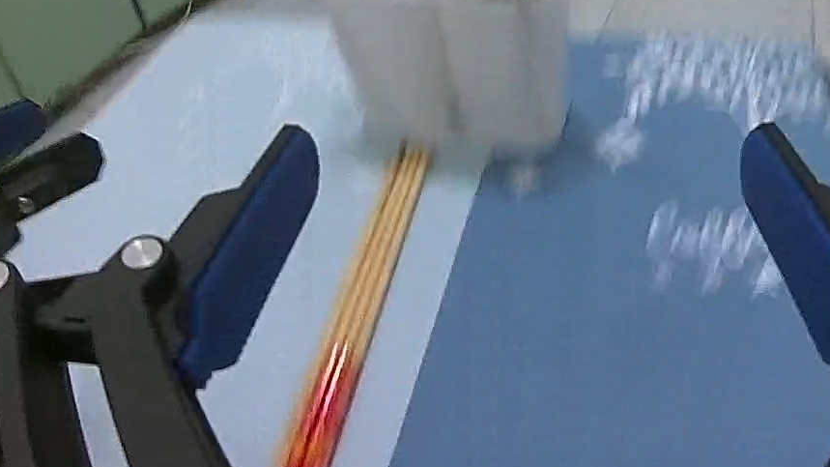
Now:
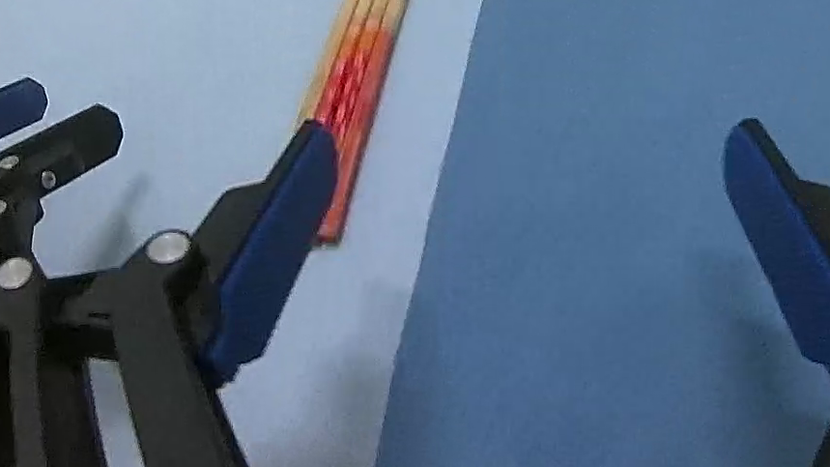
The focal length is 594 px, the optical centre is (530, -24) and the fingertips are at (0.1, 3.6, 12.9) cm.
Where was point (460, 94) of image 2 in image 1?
[403, 422]
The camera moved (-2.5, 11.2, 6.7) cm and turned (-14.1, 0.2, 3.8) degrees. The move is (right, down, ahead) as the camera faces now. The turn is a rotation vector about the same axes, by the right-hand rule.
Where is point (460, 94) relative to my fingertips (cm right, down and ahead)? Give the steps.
Match in image 1: (403, 422)
Lens distortion: too large to triangulate
Depth ≈ 18.6 cm
Right of the camera = (x - centre x) * depth / focal length = (460 - 530) * 18.6 / 594 = -2.2 cm
Down from the camera = (y - centre y) * depth / focal length = (94 - (-24)) * 18.6 / 594 = 3.7 cm
From the fingertips = (right, down, depth) - fingertips = (-2.2, 3.7, 18.6) - (0.1, 3.6, 12.9) = (-2.3, 0.1, 5.7) cm
Is that point where the fingertips would close? no
